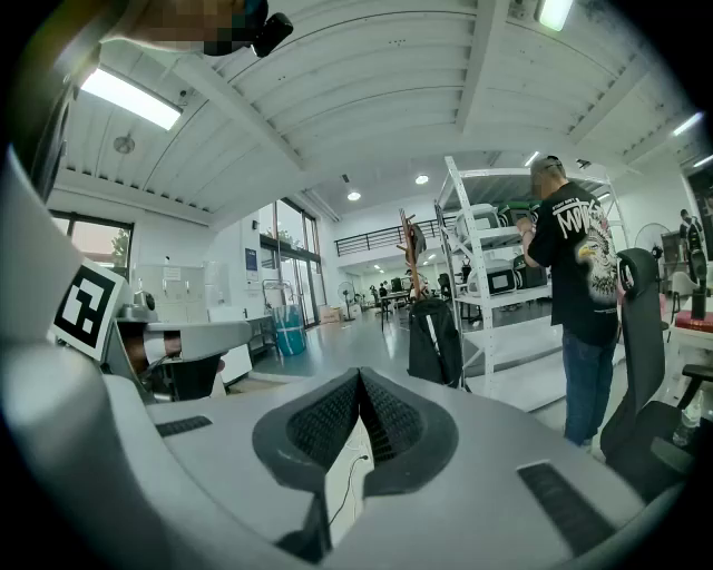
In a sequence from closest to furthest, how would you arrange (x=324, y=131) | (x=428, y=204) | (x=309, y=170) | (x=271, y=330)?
1. (x=324, y=131)
2. (x=309, y=170)
3. (x=271, y=330)
4. (x=428, y=204)

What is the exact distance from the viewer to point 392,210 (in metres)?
5.507

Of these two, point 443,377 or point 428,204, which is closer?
point 443,377

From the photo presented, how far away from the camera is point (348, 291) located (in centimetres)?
537.8

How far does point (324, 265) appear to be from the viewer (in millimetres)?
5641

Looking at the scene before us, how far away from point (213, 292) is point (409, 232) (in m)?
2.583

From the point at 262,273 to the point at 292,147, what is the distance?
2.702 meters

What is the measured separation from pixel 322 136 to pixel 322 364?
2852mm

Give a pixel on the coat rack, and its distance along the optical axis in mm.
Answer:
(409, 247), 1052 mm

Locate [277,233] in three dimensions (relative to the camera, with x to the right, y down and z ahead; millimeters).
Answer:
(-2277, -1480, 4340)

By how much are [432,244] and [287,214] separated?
5009 mm

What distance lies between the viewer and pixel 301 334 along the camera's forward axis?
2987 millimetres

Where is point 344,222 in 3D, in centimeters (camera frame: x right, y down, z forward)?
(-51.0, -226.8, 574.0)

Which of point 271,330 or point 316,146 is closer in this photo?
point 316,146

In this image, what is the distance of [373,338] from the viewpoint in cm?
321.4

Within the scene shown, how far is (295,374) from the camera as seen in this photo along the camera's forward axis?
6.501 ft

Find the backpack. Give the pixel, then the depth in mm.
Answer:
(433,344), 873 mm

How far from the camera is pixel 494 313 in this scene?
300.1cm

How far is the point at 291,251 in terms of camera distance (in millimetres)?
4711
